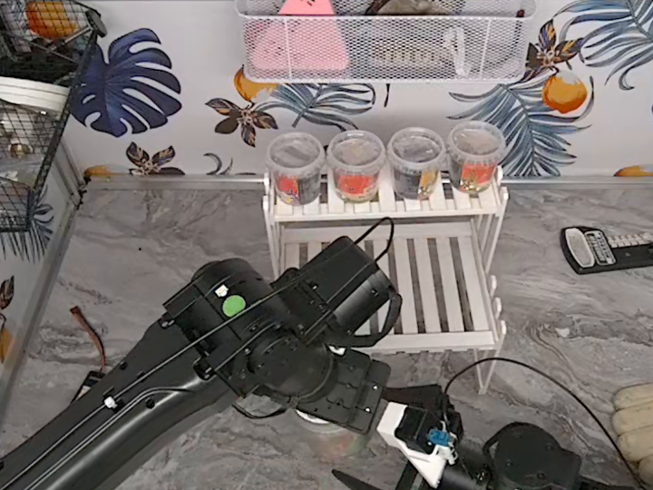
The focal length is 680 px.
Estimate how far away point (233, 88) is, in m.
1.13
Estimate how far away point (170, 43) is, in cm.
106.2
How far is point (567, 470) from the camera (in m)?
0.56
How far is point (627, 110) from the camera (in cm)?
116.2
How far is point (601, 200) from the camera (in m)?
1.22
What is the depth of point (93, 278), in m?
1.11
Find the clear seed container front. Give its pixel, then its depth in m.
(355, 157), 0.794 m
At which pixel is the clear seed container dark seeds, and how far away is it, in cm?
(417, 152), 80.9 cm
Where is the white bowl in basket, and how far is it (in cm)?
(30, 93), 81.4 cm
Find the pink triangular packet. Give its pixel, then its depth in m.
(291, 44), 0.893 m
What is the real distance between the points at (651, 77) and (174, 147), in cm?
83.1
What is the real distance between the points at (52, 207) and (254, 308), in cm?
93.8
